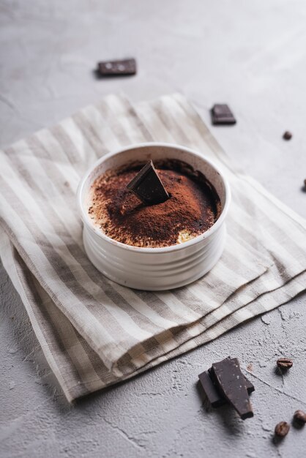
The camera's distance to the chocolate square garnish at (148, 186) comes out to 49.2 cm.
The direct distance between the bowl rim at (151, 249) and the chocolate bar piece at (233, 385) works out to 9.9 cm.
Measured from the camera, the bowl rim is 47.0 cm away.
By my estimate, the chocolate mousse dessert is 49.2 cm from the camera.
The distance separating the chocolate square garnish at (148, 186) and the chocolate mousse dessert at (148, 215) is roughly 2.0 cm.
